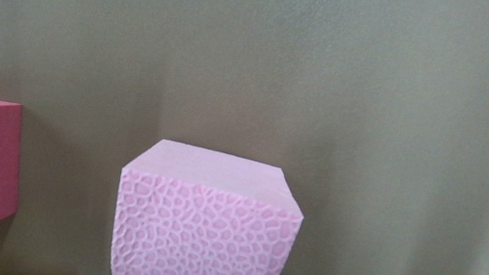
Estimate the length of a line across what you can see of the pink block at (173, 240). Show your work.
Actual size ≈ 6.0 cm
Edge pixels: (114, 224), (281, 270)
Size in the image = √((281 − 114)² + (270 − 224)²) = 173 px
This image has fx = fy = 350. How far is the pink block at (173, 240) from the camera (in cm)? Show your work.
Distance from the camera = focal length × actual size ÷ size in the image = 350 × 6.0 ÷ 173 = 12.1 cm
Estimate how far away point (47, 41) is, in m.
0.171
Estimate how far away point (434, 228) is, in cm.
17.3
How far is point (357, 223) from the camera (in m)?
0.176
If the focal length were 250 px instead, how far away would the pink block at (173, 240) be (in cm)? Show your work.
Distance from the camera = focal length × actual size ÷ size in the image = 250 × 6.0 ÷ 173 = 8.7 cm
